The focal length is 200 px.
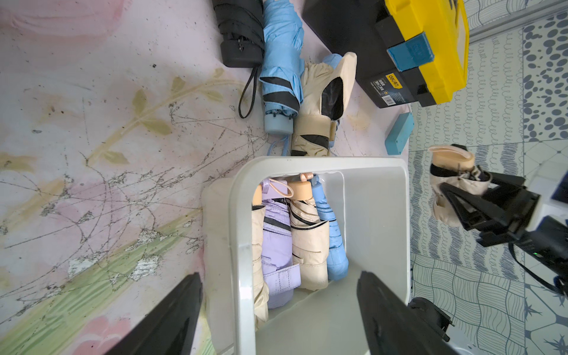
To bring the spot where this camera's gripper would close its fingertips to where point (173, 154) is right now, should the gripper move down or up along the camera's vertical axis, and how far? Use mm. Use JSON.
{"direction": "up", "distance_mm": 70}

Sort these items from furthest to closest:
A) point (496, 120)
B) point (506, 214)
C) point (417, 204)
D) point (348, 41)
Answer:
point (417, 204)
point (496, 120)
point (348, 41)
point (506, 214)

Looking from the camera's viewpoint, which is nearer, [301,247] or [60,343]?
[60,343]

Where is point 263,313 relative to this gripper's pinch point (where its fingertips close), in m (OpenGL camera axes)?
(-0.019, -0.108, -0.144)

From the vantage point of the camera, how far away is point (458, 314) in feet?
2.039

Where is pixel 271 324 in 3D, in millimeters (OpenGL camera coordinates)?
(-11, -187, -263)

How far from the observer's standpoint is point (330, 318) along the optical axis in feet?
0.923

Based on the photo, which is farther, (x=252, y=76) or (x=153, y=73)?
(x=252, y=76)

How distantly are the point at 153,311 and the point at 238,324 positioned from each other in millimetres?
78

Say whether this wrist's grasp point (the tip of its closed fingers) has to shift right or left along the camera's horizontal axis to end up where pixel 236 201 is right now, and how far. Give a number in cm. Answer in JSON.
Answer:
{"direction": "left", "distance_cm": 2.8}

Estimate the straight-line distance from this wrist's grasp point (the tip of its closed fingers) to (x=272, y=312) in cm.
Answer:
22.1

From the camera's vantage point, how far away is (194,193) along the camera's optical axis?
248mm

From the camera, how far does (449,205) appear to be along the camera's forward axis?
0.354m

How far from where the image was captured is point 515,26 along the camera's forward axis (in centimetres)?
58.6

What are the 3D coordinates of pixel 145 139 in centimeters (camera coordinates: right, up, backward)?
(-14.5, 3.4, -21.6)

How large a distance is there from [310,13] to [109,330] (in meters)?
0.488

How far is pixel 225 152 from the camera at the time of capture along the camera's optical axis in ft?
0.897

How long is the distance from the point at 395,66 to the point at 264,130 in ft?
1.002

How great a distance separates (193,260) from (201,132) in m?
0.150

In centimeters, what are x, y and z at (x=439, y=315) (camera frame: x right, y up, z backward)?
(33.7, -28.2, -42.0)

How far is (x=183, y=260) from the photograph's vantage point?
0.788 feet

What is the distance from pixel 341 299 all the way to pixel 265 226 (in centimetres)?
17.6

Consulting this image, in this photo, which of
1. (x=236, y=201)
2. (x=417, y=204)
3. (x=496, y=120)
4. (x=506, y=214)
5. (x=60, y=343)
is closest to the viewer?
(x=236, y=201)

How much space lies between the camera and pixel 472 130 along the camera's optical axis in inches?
25.24

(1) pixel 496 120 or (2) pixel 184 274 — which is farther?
(1) pixel 496 120

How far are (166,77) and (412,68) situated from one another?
16.78 inches

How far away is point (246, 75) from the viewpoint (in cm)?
29.4
